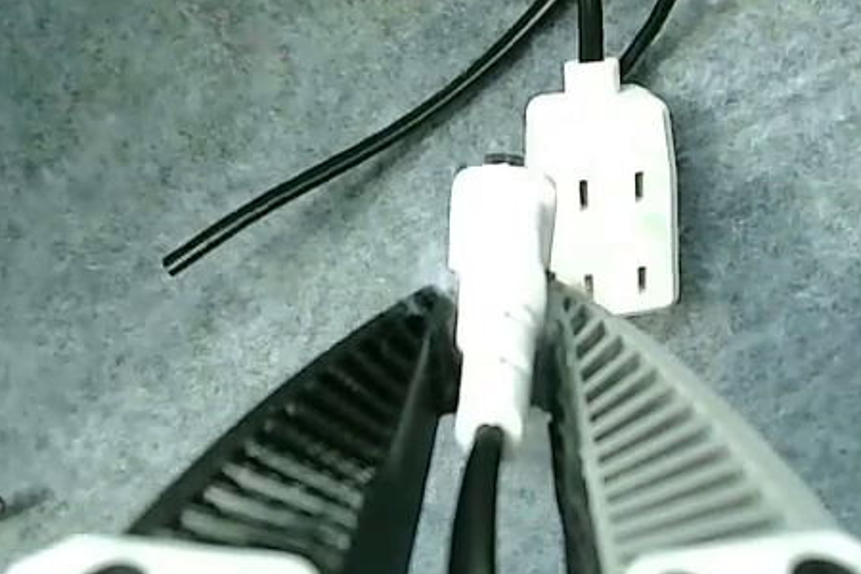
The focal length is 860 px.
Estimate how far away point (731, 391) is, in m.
0.21
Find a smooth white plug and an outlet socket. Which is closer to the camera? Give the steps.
Smooth white plug: pixel (498, 268), depth ≈ 12.6 cm
Outlet socket: pixel (609, 203), depth ≈ 18.6 cm
Compare the depths: 12.6 < 18.6
Closer to the camera: smooth white plug
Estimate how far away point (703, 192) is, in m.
0.20
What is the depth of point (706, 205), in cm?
20.3
